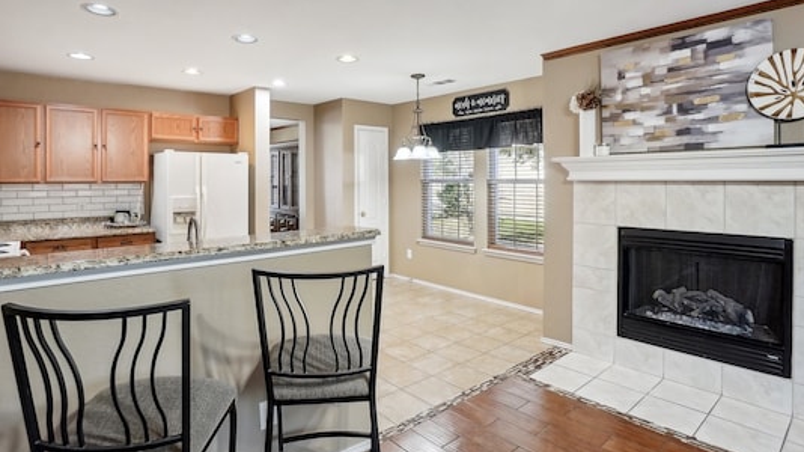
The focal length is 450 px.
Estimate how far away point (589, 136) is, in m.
3.443
